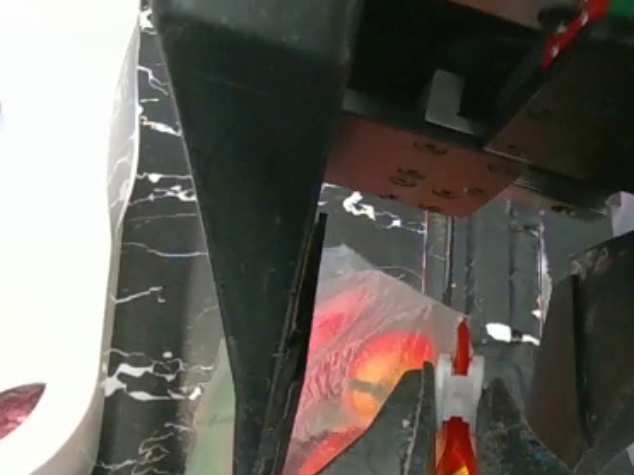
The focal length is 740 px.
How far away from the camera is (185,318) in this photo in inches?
17.69

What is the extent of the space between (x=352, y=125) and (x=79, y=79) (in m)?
0.398

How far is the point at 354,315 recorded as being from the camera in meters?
0.455

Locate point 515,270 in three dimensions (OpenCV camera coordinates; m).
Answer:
(0.134, 0.022, 0.484)

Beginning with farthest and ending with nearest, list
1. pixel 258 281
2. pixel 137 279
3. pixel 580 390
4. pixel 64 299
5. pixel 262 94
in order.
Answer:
pixel 137 279, pixel 64 299, pixel 580 390, pixel 258 281, pixel 262 94

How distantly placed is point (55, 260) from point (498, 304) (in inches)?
10.41

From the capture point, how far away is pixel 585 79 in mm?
99

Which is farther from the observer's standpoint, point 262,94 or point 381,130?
point 381,130

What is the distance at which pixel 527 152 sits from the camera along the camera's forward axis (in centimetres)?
12.4

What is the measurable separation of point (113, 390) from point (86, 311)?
14.7 cm

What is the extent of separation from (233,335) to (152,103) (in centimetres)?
42.3

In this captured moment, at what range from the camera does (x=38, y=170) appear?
0.488 metres

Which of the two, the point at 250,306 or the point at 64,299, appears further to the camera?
the point at 64,299

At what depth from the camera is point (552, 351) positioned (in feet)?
0.549

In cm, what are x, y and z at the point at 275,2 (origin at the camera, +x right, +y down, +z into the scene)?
(-0.4, -2.6, 8.8)

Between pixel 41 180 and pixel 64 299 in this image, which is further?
pixel 41 180

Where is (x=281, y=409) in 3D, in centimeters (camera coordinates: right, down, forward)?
(-0.7, 3.4, 14.7)

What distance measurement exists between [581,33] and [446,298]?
38.6cm

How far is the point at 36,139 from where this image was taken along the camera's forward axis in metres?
0.498

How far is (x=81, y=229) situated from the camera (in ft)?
1.011

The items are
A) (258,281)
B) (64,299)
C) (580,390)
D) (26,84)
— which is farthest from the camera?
(26,84)

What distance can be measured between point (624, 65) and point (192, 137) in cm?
5.7

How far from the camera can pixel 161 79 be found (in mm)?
544
